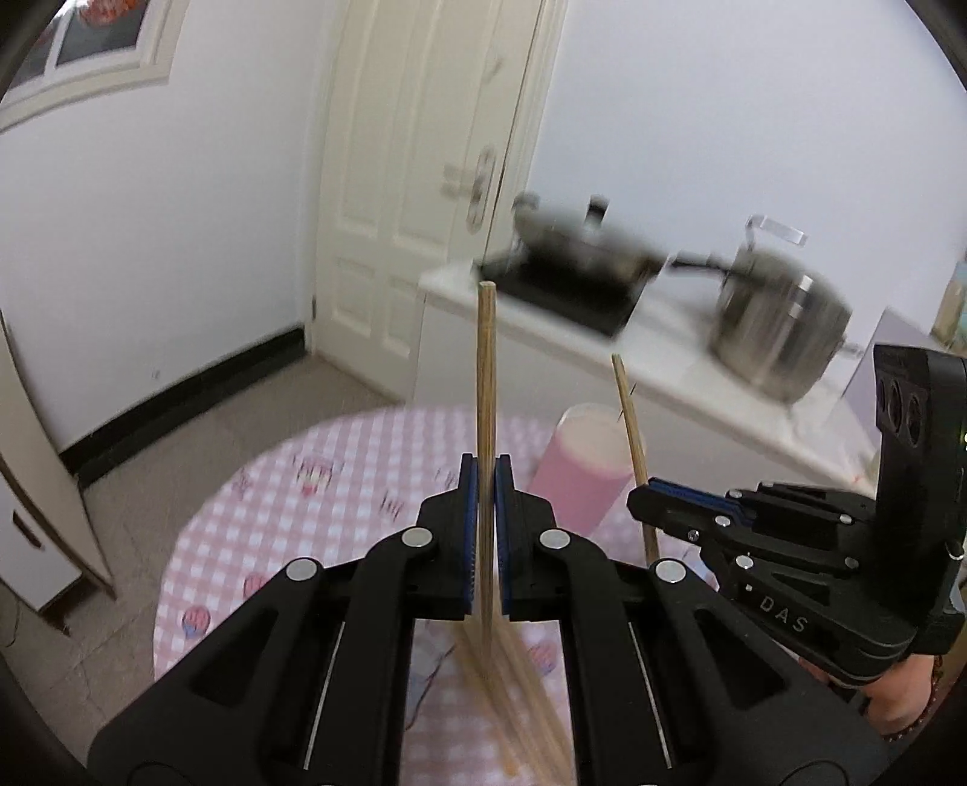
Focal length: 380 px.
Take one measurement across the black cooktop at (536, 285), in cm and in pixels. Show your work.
Physical size ≈ 28.1 cm
Edges: (478, 270), (633, 311)
Size in the image = sqrt((633 - 478)^2 + (311 - 270)^2) = 160 px
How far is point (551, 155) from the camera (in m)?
0.875
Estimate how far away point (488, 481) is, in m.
0.110
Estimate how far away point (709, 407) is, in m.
0.476
